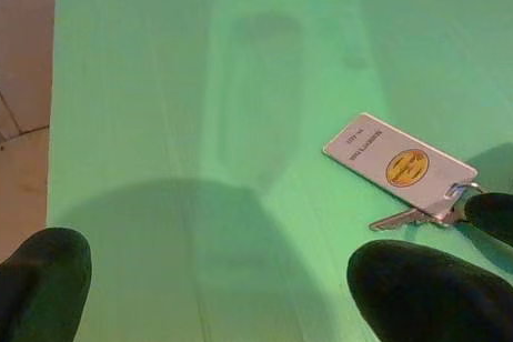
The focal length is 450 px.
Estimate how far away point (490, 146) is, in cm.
28.2
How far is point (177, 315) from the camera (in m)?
0.227
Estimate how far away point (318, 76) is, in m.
0.323
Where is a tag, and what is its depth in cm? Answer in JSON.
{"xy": [404, 166], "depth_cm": 27.2}
